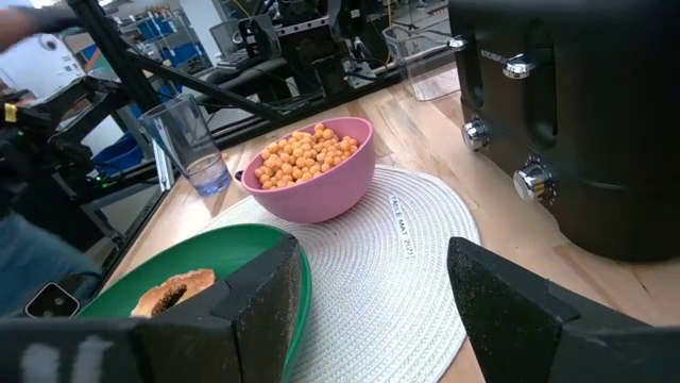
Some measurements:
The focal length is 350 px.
Q: Say the depth of pixel [664, 100].
(1) 4.5 centimeters
(2) 16.9 centimeters
(3) 8.7 centimeters
(4) 32.9 centimeters
A: (2) 16.9 centimeters
Q: Which is farther from the spot the photo was taken from, pixel [179, 184] or pixel [216, 211]?
(1) pixel [179, 184]
(2) pixel [216, 211]
A: (1) pixel [179, 184]
Q: Is pixel [582, 104] less than 40 centimeters from the camera?
(1) No
(2) Yes
A: (2) Yes
Q: I'm trying to figure out how much farther back pixel [65, 157] is than pixel [292, 244]. Any idea?
(1) 99.7 centimeters
(2) 65.8 centimeters
A: (2) 65.8 centimeters
Q: How far into the scene is pixel [106, 54], counting from the camera?
(1) 38.4 centimeters
(2) 65.3 centimeters
A: (2) 65.3 centimeters
Q: Please compute the straight-line distance between pixel [179, 184] and pixel [216, 211].
(1) 42.4 centimeters
(2) 81.9 centimeters
(3) 22.0 centimeters
A: (3) 22.0 centimeters
Q: If I drew a straight line from pixel [292, 244] to pixel [582, 104], how long would it be?
(1) 18.9 centimeters
(2) 28.2 centimeters
A: (1) 18.9 centimeters
